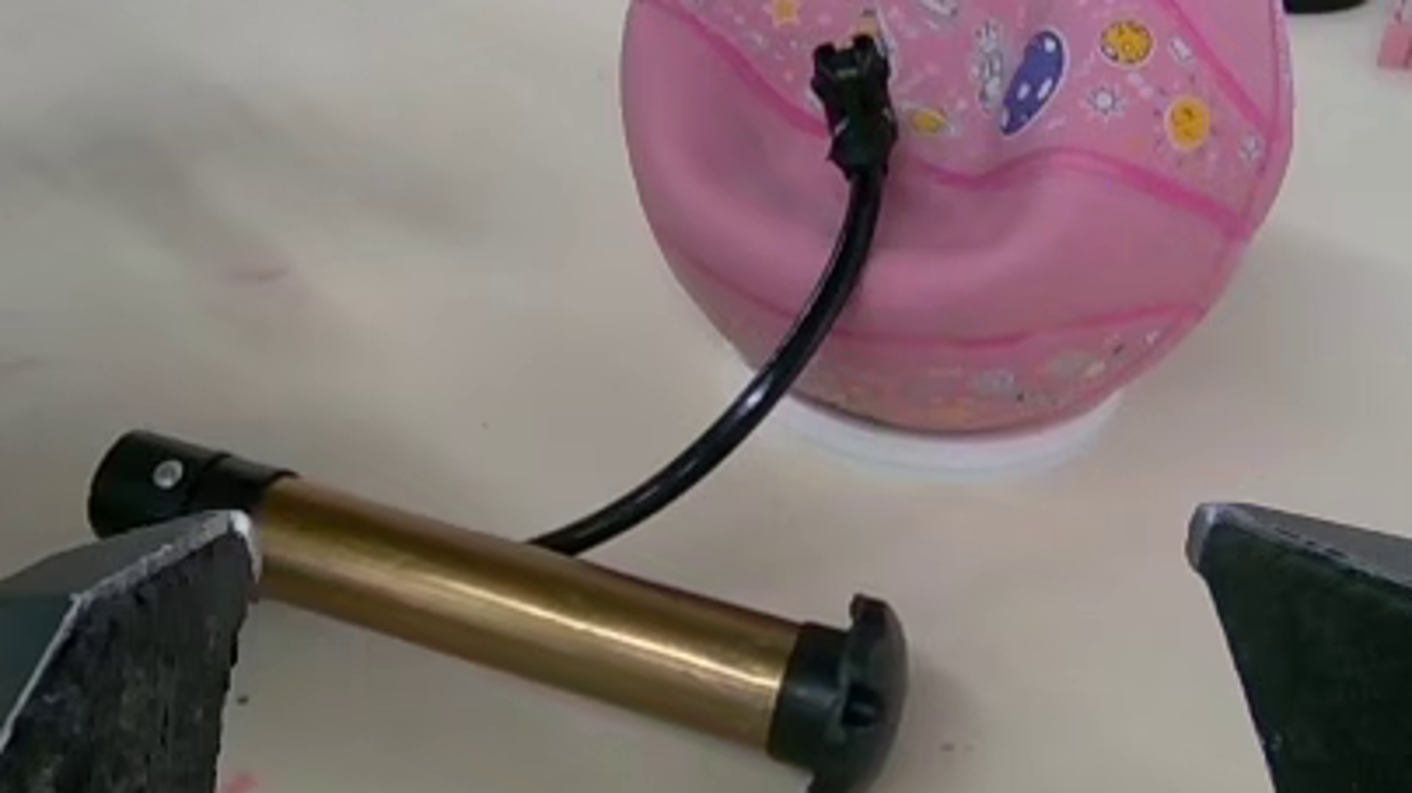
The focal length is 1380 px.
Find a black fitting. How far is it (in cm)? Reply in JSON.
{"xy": [840, 710], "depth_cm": 27.1}
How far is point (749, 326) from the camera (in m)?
0.351
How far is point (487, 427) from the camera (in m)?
0.390
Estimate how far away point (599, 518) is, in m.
0.314
